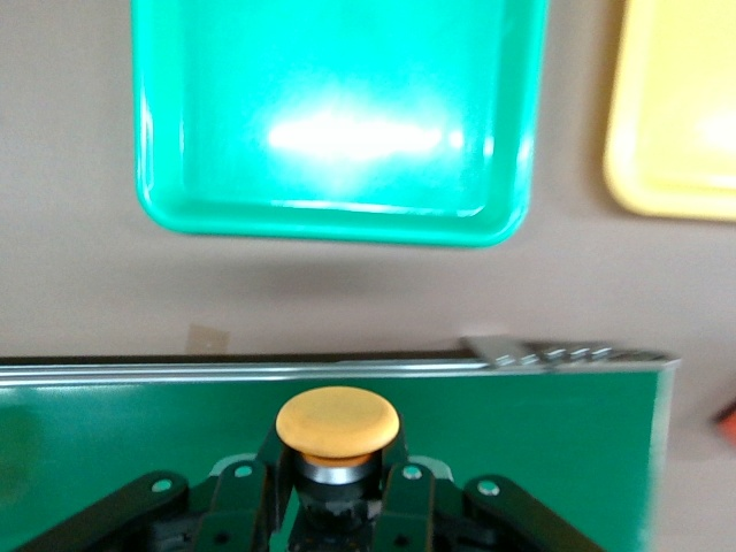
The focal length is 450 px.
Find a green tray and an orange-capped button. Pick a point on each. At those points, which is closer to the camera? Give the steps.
Green tray: at (334, 69), depth ~ 29.6 cm
Orange-capped button: at (336, 423), depth ~ 13.2 cm
Depths: 13.2 < 29.6
Closer: orange-capped button
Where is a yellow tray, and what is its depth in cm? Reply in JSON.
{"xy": [679, 115], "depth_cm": 30.8}
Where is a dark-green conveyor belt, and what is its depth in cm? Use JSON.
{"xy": [115, 427], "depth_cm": 25.7}
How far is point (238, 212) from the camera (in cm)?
29.8
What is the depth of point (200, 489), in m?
0.117
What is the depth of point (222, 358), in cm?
32.6
